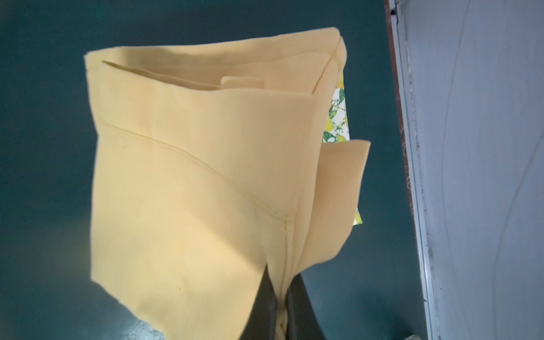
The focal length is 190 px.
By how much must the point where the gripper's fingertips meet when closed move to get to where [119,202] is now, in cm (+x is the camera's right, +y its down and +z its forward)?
(-15.3, -1.6, 8.8)

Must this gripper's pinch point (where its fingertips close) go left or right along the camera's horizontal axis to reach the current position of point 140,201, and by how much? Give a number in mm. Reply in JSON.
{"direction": "left", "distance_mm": 124}

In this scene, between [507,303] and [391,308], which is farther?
[391,308]

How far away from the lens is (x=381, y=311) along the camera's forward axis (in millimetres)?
259

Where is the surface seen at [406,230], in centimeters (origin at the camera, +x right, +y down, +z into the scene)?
(17.3, 8.5, 26.1)

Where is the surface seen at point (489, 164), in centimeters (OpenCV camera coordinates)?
(22.3, 0.1, 20.3)

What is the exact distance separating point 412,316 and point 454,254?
0.333 ft

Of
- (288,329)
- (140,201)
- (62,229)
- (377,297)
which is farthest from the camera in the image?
(377,297)

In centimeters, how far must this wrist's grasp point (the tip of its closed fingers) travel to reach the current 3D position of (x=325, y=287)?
18.9

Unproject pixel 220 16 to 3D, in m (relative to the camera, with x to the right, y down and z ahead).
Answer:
(-0.067, -0.154, 0.212)

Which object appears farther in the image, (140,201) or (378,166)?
(378,166)

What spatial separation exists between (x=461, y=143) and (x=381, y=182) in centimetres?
9.6

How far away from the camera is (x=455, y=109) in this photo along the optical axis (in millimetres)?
230

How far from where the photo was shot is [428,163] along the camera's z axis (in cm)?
26.8

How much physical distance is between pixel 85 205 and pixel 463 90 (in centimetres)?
42.7

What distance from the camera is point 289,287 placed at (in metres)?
0.075

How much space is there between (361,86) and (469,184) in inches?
6.53

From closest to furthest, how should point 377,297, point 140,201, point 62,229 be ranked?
1. point 140,201
2. point 62,229
3. point 377,297

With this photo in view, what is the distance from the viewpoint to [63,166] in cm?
19.1

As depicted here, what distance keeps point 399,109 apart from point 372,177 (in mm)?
94

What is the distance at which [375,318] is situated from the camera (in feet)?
0.847

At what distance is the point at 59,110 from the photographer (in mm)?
189

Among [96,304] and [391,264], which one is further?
[391,264]

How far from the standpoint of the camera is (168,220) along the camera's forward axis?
152 mm

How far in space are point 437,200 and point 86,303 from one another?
431 mm

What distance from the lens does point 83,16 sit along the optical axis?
7.52 inches

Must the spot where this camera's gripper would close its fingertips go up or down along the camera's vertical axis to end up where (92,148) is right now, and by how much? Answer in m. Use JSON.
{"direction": "up", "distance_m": 0.065}
